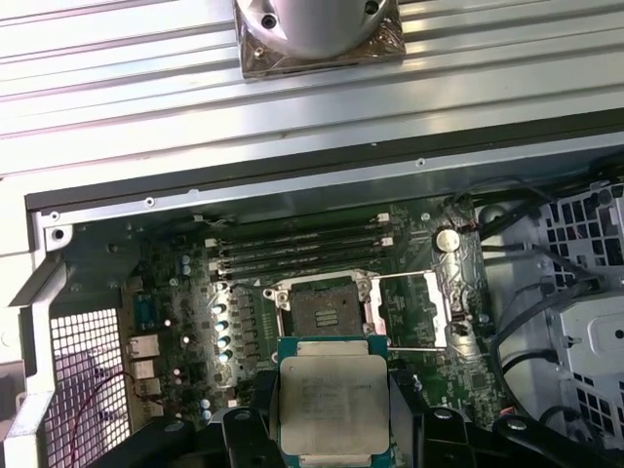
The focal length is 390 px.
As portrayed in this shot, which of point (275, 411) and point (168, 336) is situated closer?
point (275, 411)

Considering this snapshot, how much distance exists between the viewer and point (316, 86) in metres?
0.376

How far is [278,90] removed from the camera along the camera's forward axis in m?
0.377

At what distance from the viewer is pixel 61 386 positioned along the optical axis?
0.754ft

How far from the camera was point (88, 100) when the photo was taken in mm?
375

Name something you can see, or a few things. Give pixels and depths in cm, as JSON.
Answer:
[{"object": "cpu", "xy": [334, 405], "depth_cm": 15.3}]

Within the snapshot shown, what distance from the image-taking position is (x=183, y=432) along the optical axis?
101 millimetres

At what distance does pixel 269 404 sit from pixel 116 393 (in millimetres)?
215

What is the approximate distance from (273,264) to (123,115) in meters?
0.211

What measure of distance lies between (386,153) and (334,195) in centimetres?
9.2

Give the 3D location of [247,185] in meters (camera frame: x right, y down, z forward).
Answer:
(-0.031, -0.026, 0.195)

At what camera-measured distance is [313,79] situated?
37.7cm

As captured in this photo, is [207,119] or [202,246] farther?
[207,119]

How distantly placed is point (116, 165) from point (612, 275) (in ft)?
1.392

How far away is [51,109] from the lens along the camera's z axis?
37.3cm

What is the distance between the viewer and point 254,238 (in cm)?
34.0

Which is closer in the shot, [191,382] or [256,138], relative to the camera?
[191,382]

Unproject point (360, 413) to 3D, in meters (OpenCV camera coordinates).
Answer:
(0.020, 0.070, 0.153)
